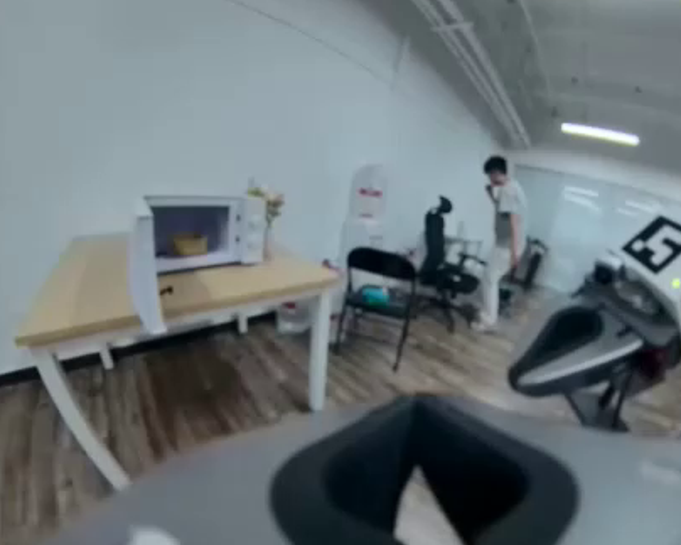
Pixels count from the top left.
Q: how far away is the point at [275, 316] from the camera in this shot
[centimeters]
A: 218.8
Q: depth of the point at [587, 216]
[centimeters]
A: 359.7
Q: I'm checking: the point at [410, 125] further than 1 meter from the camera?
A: yes
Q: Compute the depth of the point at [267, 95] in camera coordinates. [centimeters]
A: 150.0
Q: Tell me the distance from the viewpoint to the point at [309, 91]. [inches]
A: 65.7
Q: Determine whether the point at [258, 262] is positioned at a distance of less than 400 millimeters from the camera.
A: no
